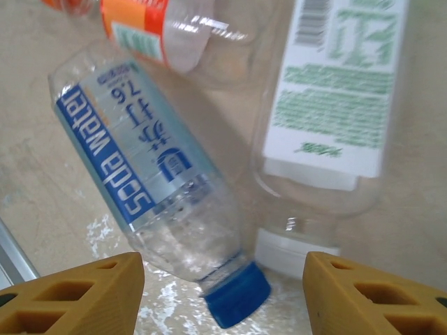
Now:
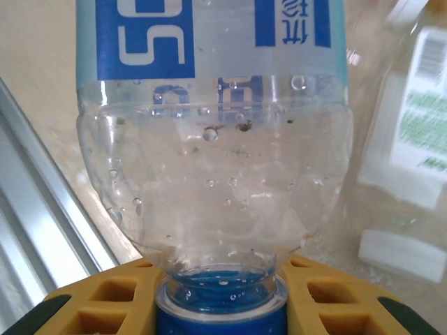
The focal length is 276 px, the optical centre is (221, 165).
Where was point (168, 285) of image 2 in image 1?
on the gripper
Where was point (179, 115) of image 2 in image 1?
moved
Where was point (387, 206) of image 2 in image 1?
[299, 194]
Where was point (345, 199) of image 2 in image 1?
[253, 192]
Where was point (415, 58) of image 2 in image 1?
[294, 23]
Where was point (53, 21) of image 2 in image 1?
out of view
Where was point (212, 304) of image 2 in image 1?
moved
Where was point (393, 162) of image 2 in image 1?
[268, 153]
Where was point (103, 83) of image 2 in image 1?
moved
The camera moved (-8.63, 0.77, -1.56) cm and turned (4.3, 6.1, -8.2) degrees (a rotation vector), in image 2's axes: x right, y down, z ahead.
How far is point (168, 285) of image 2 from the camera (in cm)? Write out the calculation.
Same point in image 1: it moves with the camera, so can't triangulate
Estimated depth ≈ 6.9 cm
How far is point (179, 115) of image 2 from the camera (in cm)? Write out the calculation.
Same point in image 1: it moved, so can't triangulate
Estimated depth ≈ 7.4 cm
